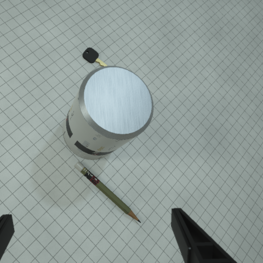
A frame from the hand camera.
<question>Please determine whether the key at pixel column 92, row 56 is closer to the camera than the pencil at pixel column 105, row 190.</question>
<answer>No</answer>
<question>does the surface at column 86, row 61 exceed 17 centimeters in distance from the camera</question>
<answer>Yes</answer>
<question>distance from camera to the surface at column 247, row 219 (cm)?</question>
<answer>39.4 centimeters</answer>
<question>depth from camera for the can at pixel column 107, row 112
Answer in cm.</question>
<answer>23.4 centimeters</answer>
